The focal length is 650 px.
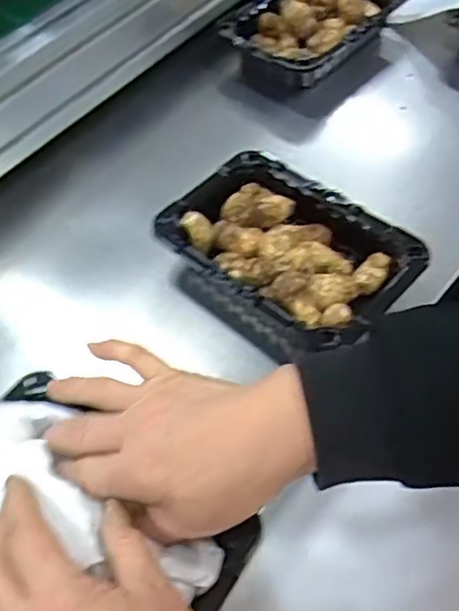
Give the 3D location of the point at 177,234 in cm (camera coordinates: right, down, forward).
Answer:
(-4.1, -5.6, 50.8)

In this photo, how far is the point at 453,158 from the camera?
0.608 metres

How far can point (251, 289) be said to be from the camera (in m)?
0.464

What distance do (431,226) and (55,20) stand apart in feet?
1.233

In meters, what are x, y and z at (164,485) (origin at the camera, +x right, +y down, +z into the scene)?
(-0.034, 0.095, 0.338)

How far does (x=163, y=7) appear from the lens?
0.620 m

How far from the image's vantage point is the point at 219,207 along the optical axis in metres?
0.528

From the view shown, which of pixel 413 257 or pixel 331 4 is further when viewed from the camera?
pixel 331 4

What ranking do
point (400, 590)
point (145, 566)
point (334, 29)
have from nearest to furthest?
point (145, 566) < point (400, 590) < point (334, 29)

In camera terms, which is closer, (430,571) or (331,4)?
(430,571)

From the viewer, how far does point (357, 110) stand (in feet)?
2.052

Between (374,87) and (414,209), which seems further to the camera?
(374,87)

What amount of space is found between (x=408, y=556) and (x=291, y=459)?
14.1cm

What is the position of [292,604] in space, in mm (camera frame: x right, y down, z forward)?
(40, 192, 410)

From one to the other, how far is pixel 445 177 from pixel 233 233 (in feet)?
0.720

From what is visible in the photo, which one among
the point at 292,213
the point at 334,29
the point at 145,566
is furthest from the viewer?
the point at 334,29

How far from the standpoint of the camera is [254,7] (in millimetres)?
688

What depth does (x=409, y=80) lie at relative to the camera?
65.3 centimetres

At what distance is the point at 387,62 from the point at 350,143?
0.137m

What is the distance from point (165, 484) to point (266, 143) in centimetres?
38.8

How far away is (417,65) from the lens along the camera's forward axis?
0.667 metres

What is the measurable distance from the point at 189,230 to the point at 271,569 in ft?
0.845

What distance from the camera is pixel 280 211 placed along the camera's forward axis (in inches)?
20.55
